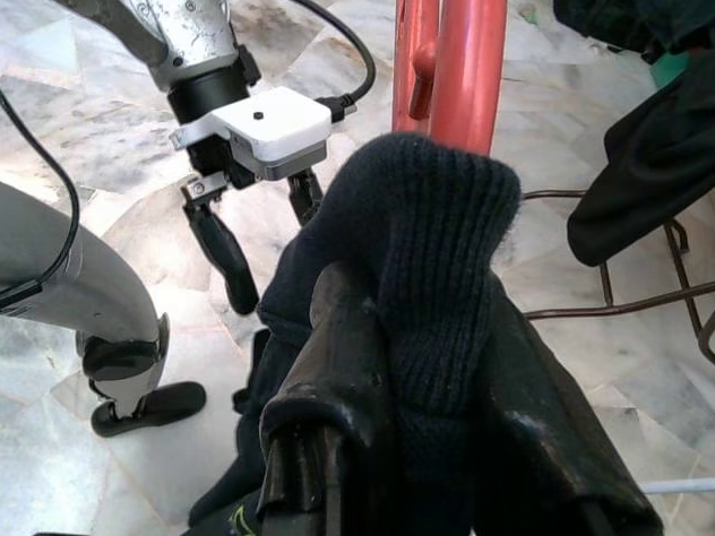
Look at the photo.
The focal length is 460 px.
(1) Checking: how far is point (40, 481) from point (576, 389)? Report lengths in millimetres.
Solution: 935 mm
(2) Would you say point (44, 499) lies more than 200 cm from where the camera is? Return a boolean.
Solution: false
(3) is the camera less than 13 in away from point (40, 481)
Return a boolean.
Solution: false
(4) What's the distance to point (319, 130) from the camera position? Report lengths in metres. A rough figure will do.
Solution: 0.22 m
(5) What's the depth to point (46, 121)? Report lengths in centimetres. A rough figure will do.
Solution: 110 cm
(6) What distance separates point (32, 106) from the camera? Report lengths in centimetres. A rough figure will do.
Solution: 111 cm
